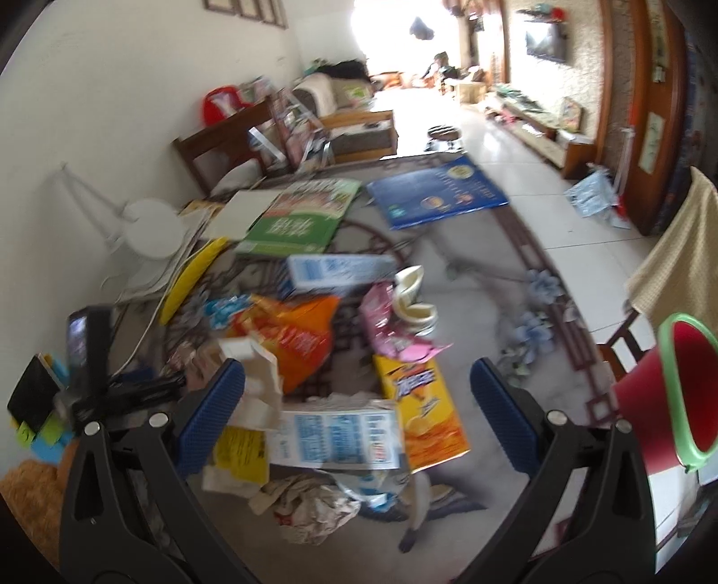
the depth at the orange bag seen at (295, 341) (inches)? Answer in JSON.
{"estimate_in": 10.4}
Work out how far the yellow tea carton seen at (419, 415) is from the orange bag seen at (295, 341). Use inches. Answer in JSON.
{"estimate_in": 5.5}
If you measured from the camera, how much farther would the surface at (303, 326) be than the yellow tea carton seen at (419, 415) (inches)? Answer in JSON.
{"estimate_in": 1.6}
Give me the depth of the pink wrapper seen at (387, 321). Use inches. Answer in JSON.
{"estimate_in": 10.4}
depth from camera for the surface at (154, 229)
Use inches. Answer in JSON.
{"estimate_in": 19.0}
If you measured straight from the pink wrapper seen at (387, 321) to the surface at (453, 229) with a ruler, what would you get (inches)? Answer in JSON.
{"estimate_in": 10.6}
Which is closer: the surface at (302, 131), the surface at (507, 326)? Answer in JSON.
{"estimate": "surface at (507, 326)"}
